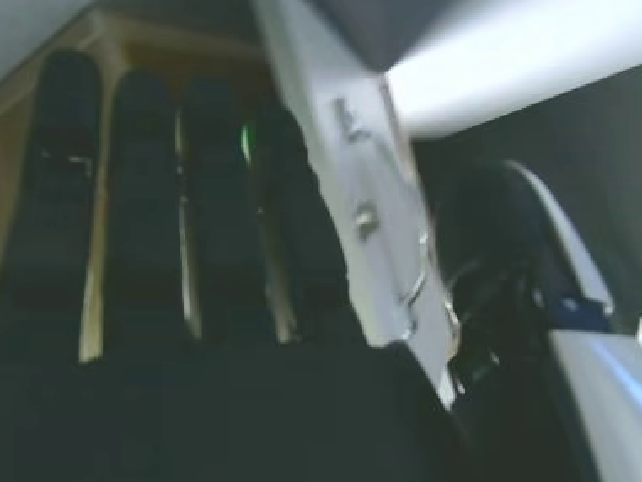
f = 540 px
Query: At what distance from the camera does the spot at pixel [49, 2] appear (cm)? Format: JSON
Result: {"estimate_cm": 25.4}
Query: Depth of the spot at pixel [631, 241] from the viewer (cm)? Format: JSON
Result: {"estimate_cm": 89.1}
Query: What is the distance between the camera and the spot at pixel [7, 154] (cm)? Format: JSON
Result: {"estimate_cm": 32.0}
